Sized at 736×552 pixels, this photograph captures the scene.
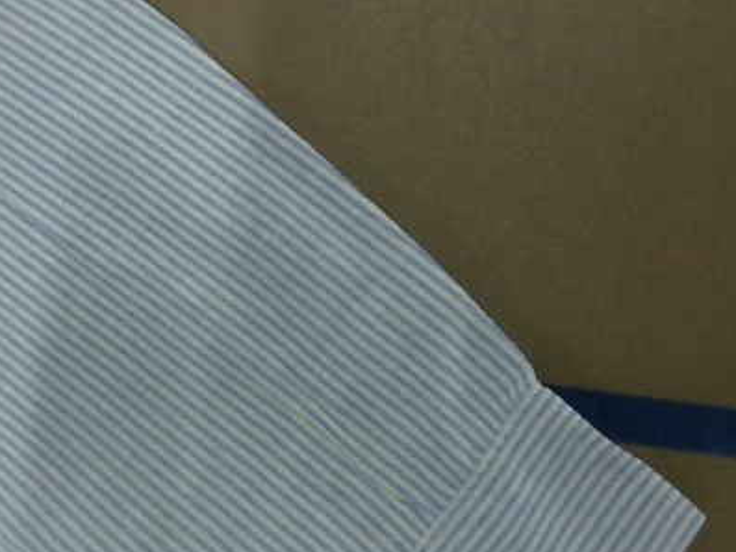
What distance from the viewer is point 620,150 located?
180 millimetres

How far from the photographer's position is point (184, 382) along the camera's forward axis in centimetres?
17.8

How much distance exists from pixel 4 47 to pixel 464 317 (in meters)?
0.115

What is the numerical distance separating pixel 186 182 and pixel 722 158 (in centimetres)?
10.9

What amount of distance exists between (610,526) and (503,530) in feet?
0.071

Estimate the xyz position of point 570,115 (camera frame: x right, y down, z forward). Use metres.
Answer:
(0.041, -0.033, 0.180)

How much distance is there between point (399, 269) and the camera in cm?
17.6

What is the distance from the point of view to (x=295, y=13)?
18.3cm

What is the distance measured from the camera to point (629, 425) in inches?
6.98

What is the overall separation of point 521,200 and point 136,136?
0.082 metres

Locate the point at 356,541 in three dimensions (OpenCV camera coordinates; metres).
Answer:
(-0.002, 0.054, 0.173)

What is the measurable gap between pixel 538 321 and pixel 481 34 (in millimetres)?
61

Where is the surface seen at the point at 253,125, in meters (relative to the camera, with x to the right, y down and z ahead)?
(-0.024, -0.032, 0.181)

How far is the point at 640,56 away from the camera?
181mm

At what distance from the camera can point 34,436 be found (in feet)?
0.585

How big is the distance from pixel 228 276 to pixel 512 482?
0.071 meters

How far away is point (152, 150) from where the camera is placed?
0.179 meters

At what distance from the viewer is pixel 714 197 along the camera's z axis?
0.588 feet
